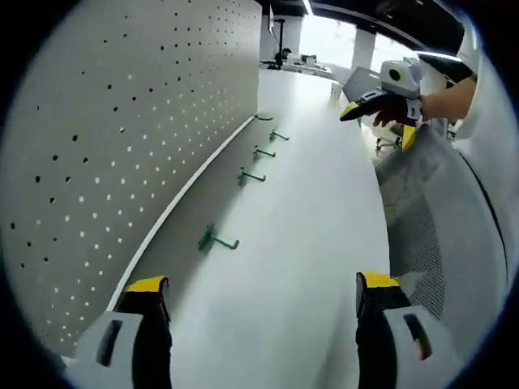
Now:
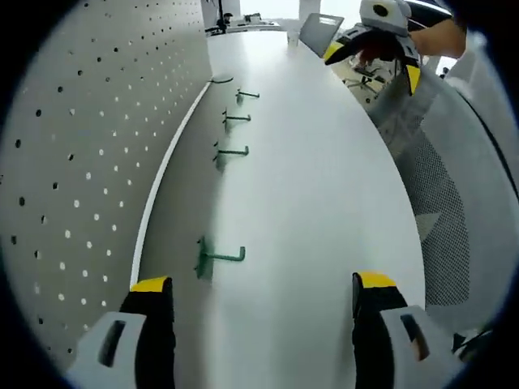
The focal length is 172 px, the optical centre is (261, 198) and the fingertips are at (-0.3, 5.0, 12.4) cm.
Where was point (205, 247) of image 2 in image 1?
[211, 231]
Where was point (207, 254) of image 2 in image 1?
[211, 236]
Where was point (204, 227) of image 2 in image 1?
[215, 218]
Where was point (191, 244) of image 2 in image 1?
[202, 226]
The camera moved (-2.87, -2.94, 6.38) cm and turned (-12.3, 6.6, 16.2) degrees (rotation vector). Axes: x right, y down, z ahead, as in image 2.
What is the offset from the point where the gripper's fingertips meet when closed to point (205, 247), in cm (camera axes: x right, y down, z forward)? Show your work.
Match in image 1: (211, 231)
Lens distortion: small
Corrected for the turn = (211, 231) rotated by (12.3, -6.6, -16.2) degrees = (197, 210)
Parallax in y = 210 - 247 = -37 px
Pixels from centre = 210 - 198 = 12 px
Depth = (focal length * move down - pixels from centre * move ahead) / parallax = (172 * (-2.94) - 12 * 6.38) / (-37) = (-505.68 - 76.56) / (-37) = -582.24 / (-37) = 15.7 cm
Right of the camera: about -5.5 cm
Down from the camera: about 4.9 cm
Offset = (right, down, depth) - fingertips = (-5.5, 4.9, 15.7) - (-0.3, 5.0, 12.4) = (-5.2, -0.1, 3.3) cm
Would closing now pinch that exact spot? no
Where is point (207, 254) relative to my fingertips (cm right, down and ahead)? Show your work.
Match in image 1: (211, 236)
Lens distortion: small
Corrected for the turn = (211, 236) rotated by (12.3, -6.6, -16.2) degrees = (199, 215)
Parallax in y = 215 - 254 = -39 px
Pixels from centre = 215 - 198 = 17 px
Depth = (focal length * move down - pixels from centre * move ahead) / parallax = (172 * (-2.94) - 17 * 6.38) / (-39) = (-505.68 - 108.46) / (-39) = -614.14 / (-39) = 15.7 cm
Right of the camera: about -5.4 cm
Down from the camera: about 5.6 cm
Offset = (right, down, depth) - fingertips = (-5.4, 5.6, 15.7) - (-0.3, 5.0, 12.4) = (-5.1, 0.6, 3.3) cm
Would closing now pinch that exact spot? no
